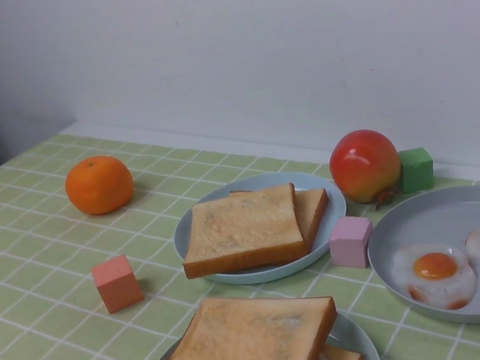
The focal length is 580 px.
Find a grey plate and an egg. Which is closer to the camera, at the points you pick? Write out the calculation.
Grey plate: at (435, 217), depth ≈ 58.8 cm
Egg: at (432, 272), depth ≈ 51.4 cm
Compare the depths: 51.4 < 58.8
Closer to the camera: egg
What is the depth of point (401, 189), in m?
0.644
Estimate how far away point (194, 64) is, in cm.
77.9
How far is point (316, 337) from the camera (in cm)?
42.2
